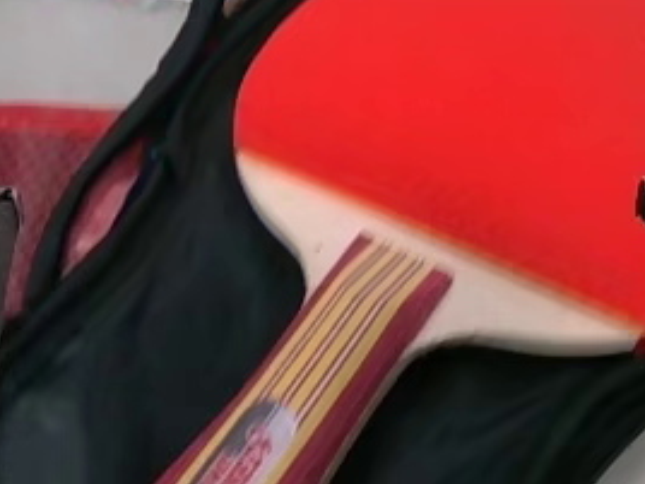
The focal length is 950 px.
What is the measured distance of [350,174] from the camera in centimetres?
25.9

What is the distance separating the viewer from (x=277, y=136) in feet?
0.88

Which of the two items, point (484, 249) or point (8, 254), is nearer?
point (8, 254)

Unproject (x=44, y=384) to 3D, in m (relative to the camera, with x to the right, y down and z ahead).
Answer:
(-0.064, 0.033, 0.221)

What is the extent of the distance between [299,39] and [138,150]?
2.47 inches

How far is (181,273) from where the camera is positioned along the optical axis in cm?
24.0

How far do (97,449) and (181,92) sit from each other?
4.45 inches

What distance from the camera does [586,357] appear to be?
0.742 feet

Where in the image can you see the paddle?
[509,126]

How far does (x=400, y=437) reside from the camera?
210 millimetres

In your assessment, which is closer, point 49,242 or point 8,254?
point 8,254

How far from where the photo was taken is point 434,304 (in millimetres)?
224

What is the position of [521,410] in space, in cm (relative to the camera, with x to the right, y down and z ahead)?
(4.1, 3.5, 21.2)

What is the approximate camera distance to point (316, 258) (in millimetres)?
237

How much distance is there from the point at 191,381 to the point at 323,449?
3.8 centimetres

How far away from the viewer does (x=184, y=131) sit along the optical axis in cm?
26.7

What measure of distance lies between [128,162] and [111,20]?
86 mm
